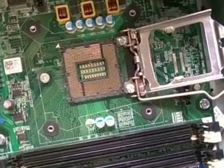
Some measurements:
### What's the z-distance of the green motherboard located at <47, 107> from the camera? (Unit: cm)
20.3 cm

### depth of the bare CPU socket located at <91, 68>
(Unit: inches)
8.1 in

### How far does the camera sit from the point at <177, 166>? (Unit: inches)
7.9 in

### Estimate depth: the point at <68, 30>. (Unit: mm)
207 mm

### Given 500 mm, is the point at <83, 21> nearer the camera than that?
Yep

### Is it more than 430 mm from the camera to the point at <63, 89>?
Nope

